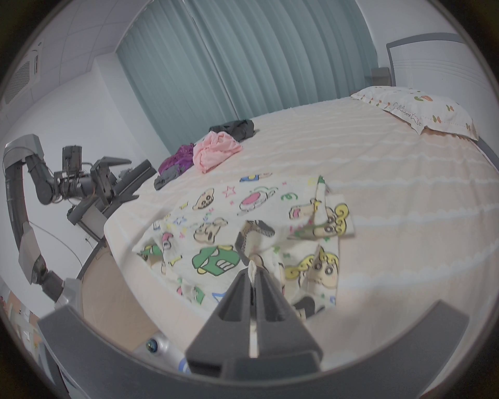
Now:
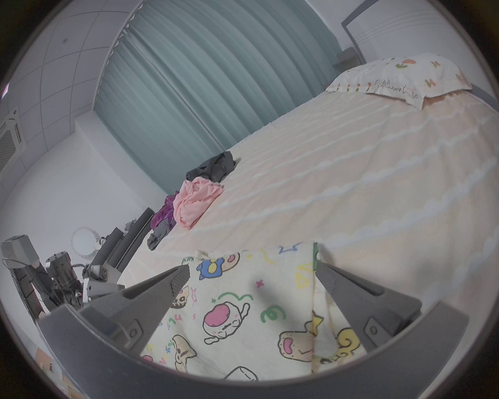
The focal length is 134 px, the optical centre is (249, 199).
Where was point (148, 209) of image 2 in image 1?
[146, 160]
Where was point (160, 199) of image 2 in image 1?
[160, 154]
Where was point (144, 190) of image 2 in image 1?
[147, 141]
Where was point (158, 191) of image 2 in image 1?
[159, 145]
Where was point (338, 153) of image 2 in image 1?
[346, 141]
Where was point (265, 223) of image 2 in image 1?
[285, 170]
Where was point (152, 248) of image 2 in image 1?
[158, 188]
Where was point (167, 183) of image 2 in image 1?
[171, 140]
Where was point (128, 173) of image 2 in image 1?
[135, 120]
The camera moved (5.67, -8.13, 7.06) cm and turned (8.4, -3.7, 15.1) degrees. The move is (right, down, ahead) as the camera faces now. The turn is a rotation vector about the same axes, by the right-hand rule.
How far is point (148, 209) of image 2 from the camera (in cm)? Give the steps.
Same point in image 1: (146, 160)
Lens distortion: too large to triangulate
Depth by eye ~ 208.5 cm
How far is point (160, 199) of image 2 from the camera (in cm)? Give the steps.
Same point in image 1: (160, 154)
Lens distortion: too large to triangulate
Depth by eye ~ 230.1 cm
